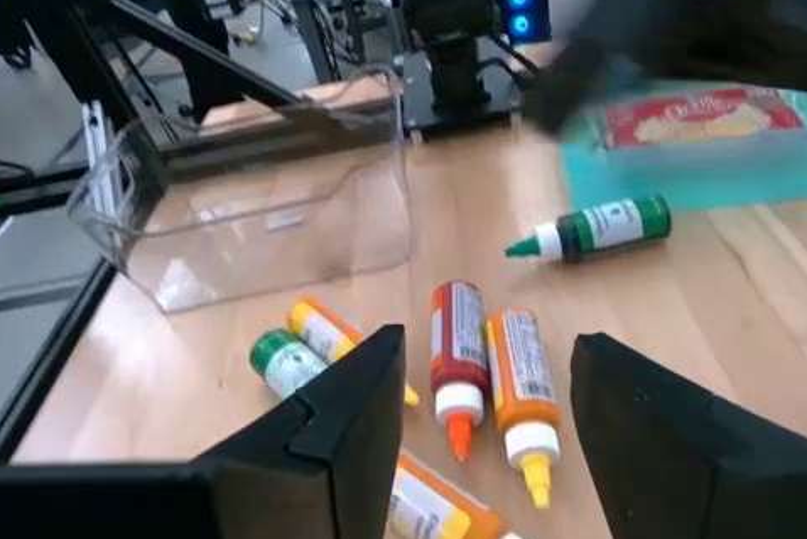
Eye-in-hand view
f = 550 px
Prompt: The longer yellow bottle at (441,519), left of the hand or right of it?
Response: Left

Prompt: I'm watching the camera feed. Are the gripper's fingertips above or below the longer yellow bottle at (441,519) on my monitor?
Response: Above

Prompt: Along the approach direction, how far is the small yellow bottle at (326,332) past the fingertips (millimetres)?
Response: 224 millimetres

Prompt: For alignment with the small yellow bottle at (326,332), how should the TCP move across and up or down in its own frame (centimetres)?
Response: 8.7 centimetres left and 11.8 centimetres down

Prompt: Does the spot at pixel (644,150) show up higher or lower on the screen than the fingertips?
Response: Higher

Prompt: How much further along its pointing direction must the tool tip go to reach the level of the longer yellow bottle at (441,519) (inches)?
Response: 3.9 inches

